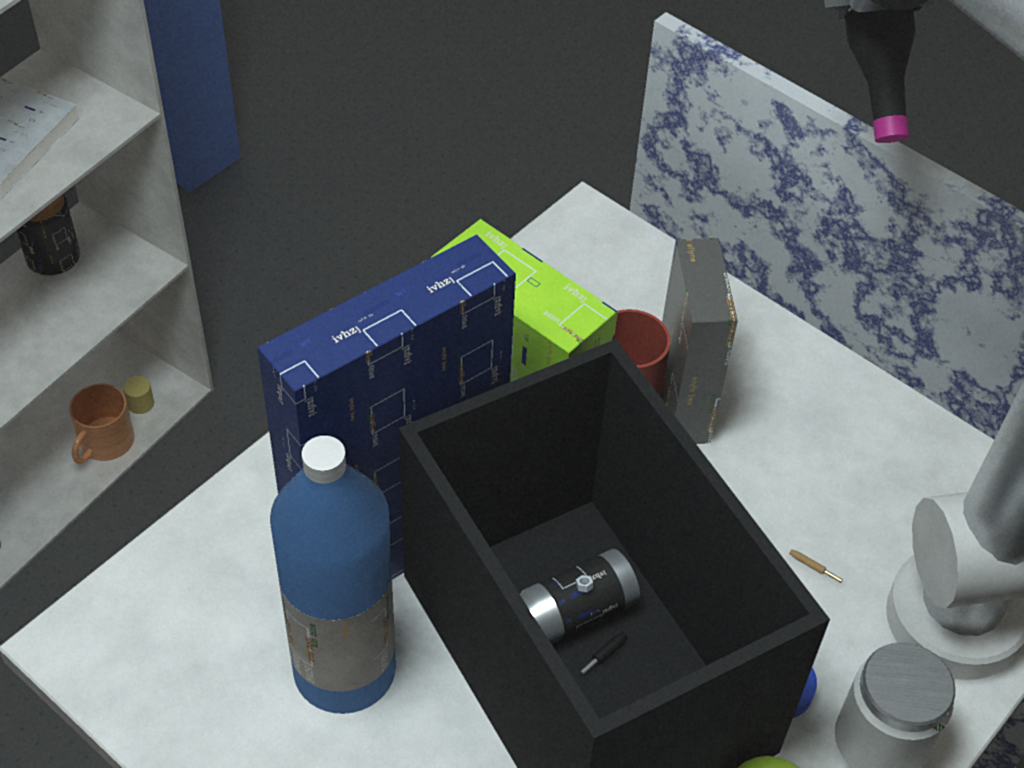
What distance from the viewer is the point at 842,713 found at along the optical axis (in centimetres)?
129.9

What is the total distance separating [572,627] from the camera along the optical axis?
4.416ft

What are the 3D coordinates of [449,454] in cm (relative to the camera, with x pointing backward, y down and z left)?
(-128.4, 5.7, 5.1)

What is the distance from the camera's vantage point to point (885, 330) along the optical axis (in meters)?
1.723

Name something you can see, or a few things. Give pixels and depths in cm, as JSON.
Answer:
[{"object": "bottle", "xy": [578, 606], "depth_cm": 134.2}, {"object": "plug", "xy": [606, 651], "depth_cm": 135.6}]

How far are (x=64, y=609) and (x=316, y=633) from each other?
0.935ft

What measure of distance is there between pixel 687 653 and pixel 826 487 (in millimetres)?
232

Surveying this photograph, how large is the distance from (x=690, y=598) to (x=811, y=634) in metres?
0.202

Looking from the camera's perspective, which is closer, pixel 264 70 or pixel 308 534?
pixel 308 534

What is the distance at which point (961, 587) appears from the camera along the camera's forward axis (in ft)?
4.141

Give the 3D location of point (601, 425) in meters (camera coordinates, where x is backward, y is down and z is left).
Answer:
(-1.374, 0.036, -0.078)

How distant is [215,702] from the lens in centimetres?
132.8

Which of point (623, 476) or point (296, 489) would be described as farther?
point (623, 476)

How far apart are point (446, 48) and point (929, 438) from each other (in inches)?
68.11

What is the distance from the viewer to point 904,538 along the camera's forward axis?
57.30 inches

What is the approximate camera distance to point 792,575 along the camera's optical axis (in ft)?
3.829

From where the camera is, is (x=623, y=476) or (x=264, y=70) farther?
(x=264, y=70)

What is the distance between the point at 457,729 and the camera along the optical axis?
1320 millimetres
